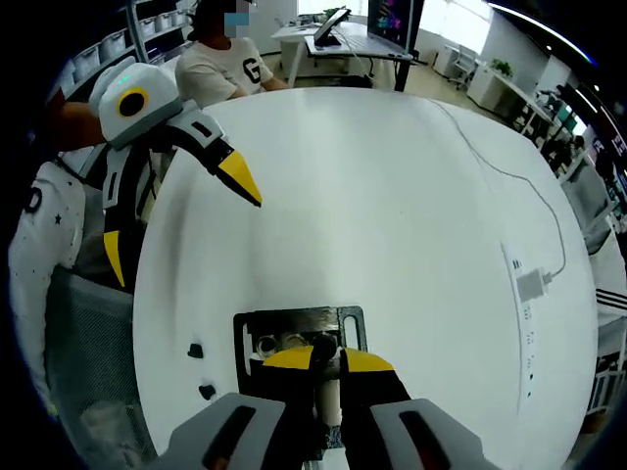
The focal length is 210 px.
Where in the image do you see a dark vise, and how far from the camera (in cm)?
[250, 328], 16.3 cm

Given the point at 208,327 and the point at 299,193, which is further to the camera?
the point at 299,193

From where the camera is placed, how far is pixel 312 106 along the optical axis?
1.185 feet

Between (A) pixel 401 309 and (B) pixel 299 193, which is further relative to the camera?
(B) pixel 299 193

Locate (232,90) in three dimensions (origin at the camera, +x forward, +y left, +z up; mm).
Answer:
(497, 298, 528)

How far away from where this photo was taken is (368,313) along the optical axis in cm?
21.0

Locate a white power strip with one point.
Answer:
[524, 295]

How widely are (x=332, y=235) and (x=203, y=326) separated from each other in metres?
0.189

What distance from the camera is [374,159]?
0.974ft

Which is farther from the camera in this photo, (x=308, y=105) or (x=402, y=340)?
(x=308, y=105)

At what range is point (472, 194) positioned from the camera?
279mm

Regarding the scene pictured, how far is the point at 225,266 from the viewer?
229 millimetres

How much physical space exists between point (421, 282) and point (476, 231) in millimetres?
136

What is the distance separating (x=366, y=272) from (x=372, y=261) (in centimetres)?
1.5

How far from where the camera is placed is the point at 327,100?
1.224ft

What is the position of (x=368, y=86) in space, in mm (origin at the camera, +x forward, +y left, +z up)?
(1355, -404, 1393)

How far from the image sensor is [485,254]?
0.777ft

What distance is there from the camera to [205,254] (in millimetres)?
235

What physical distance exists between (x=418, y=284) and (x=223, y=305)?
226mm
